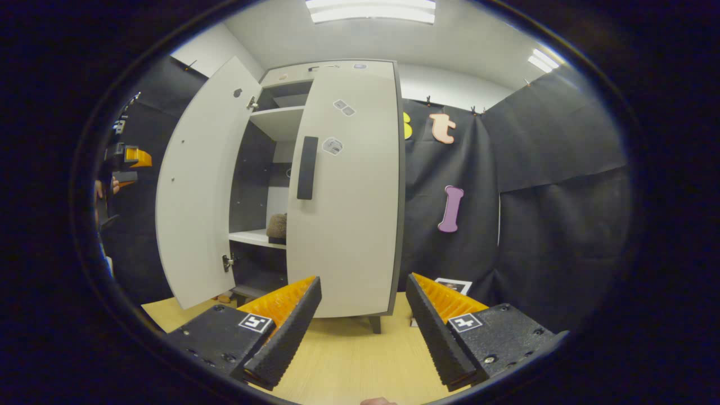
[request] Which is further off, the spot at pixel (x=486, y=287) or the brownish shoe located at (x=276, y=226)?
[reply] the spot at pixel (x=486, y=287)
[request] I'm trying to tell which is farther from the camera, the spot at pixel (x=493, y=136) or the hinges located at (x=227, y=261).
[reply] the spot at pixel (x=493, y=136)
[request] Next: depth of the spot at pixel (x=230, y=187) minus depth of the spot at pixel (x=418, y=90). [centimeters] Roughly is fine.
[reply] -62 centimeters
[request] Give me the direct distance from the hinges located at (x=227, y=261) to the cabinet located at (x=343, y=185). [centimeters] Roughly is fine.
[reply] 44 centimeters
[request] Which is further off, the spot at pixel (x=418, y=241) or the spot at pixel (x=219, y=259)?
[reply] the spot at pixel (x=418, y=241)
